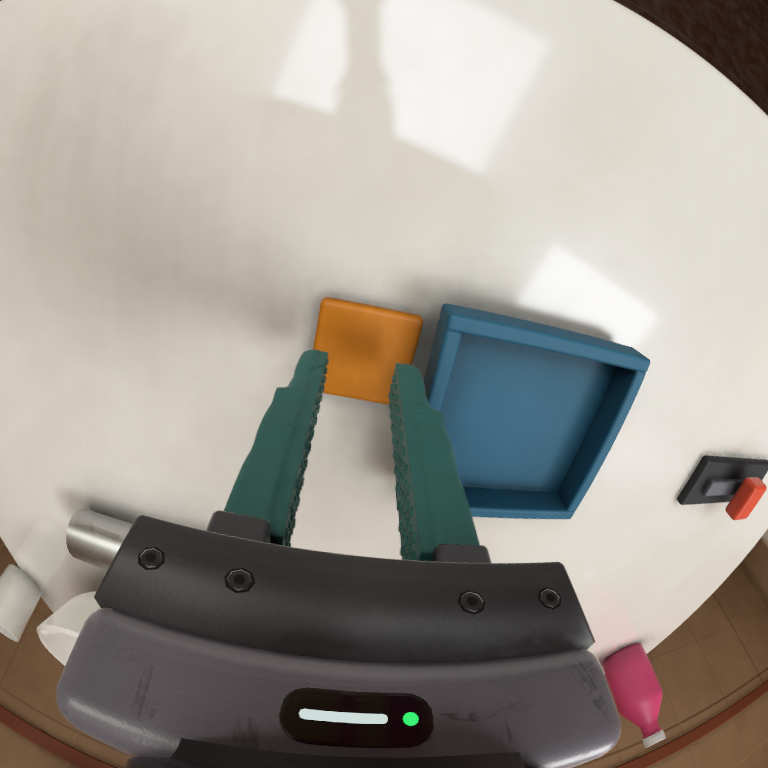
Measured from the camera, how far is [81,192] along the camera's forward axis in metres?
0.14

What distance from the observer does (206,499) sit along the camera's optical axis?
0.785 ft

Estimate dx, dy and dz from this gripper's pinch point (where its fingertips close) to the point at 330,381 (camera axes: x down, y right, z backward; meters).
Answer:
(0.003, -0.016, -0.025)

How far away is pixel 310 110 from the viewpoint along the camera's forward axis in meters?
0.14

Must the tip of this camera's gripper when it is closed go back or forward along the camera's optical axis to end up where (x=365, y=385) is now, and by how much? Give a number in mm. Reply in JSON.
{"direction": "forward", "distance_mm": 26}

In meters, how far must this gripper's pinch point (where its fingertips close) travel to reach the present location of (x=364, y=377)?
0.02

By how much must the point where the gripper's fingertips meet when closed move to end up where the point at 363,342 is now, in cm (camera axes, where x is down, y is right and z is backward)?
(-1.6, 0.1, -1.6)

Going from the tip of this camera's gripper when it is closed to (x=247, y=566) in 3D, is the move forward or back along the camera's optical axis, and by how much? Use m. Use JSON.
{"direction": "back", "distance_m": 0.114}

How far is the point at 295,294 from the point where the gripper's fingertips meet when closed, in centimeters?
5.2

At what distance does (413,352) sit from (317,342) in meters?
0.05

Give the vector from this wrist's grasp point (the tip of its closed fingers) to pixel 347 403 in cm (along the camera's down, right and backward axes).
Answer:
(1.5, -0.9, -4.0)

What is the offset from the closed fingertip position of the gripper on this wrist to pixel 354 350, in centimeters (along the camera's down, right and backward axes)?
(-1.2, -0.3, -1.8)

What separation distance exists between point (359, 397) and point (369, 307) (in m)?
0.05

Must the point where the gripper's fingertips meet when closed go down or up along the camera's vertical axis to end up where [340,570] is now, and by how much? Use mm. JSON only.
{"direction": "down", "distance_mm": 34}

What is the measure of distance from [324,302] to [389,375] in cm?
4.8

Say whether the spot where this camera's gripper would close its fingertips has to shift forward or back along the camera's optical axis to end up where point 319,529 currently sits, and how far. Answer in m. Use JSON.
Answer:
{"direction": "forward", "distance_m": 0.085}

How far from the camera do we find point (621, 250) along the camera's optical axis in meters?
0.17

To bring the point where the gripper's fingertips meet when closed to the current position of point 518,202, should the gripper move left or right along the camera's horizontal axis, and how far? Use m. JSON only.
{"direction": "right", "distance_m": 0.075}

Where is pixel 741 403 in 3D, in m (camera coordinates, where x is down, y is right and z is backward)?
(0.016, 0.296, -0.222)

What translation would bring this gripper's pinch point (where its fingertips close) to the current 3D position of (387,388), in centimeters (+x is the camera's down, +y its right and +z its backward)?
(0.6, 1.3, -2.8)
